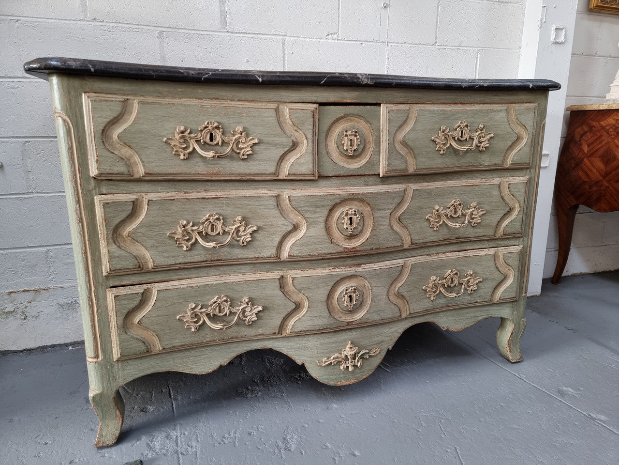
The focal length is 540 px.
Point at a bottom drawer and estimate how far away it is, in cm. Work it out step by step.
Position in the image: (305, 299)
Edge pixels: (114, 323), (519, 274)
Apparent size = √((519 − 114)² + (323 − 274)²) = 408 px
True size ≈ 106.3 cm
Depth = focal length × true size ÷ apparent size = 540 × 106.3 ÷ 408 = 140.7 cm
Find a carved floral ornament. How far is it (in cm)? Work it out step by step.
Position in the image: (210, 138)
Edge pixels: (163, 139), (258, 141)
Apparent size = √((258 − 163)² + (141 − 139)²) = 95 px
True size ≈ 22.0 cm
Depth = focal length × true size ÷ apparent size = 540 × 22.0 ÷ 95 = 125.1 cm
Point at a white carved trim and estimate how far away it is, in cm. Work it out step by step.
Position in the image: (81, 230)
Edge pixels: (61, 111), (98, 360)
Apparent size = √((98 − 61)² + (360 − 111)²) = 252 px
True size ≈ 56.8 cm
Depth = focal length × true size ÷ apparent size = 540 × 56.8 ÷ 252 = 121.7 cm
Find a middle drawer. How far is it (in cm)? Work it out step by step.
Position in the image: (300, 223)
Edge pixels: (101, 236), (522, 205)
Apparent size = √((522 − 101)² + (236 − 205)²) = 422 px
True size ≈ 105.6 cm
Depth = focal length × true size ÷ apparent size = 540 × 105.6 ÷ 422 = 135.1 cm
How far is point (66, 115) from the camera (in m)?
1.158
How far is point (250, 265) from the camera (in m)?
1.352
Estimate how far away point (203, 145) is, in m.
1.248
